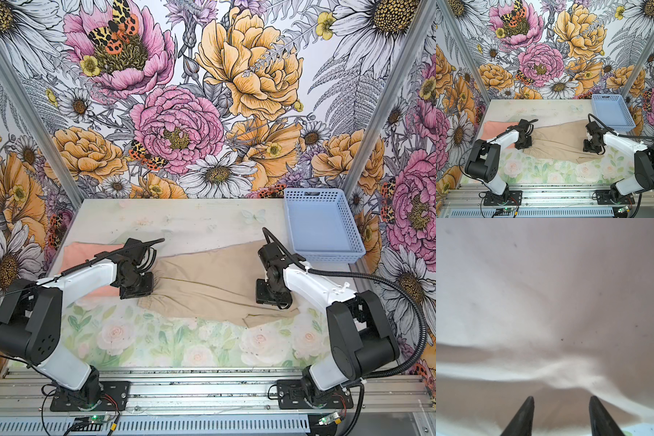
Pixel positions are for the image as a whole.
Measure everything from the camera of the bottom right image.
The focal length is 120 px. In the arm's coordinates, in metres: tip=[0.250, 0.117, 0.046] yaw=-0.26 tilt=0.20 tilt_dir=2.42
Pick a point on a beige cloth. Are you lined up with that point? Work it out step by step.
Beige cloth: at (541, 293)
Spot straight below the gripper: (566, 372)
Error right in the image ≈ -0.021 m
Error up in the image ≈ 0.073 m
Image right, in the arm's axes = (cos(yaw), sin(yaw)) = (cos(-0.26), sin(-0.26)) = (0.966, -0.257)
Image up, in the arm's axes = (-sin(yaw), cos(yaw)) = (0.257, 0.966)
Move = error right · image right + error up · image up = -0.021 · (0.966, -0.257) + 0.073 · (0.257, 0.966) = (-0.002, 0.076) m
Goal = tip + move = (0.250, 0.117) + (-0.002, 0.076) = (0.248, 0.193) m
Distance to move = √((-0.002)² + 0.076²) = 0.076 m
Lined up (within 0.02 m)? 0.076 ≥ 0.02, so no
